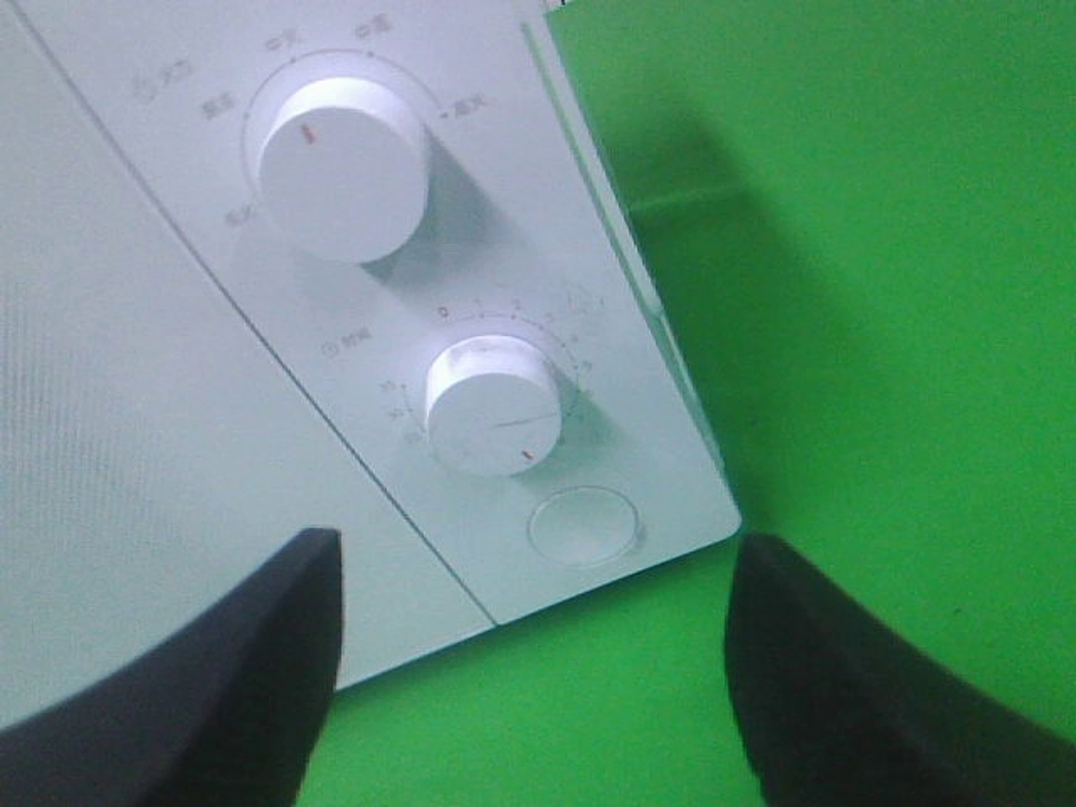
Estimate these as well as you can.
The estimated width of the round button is 3.4 centimetres.
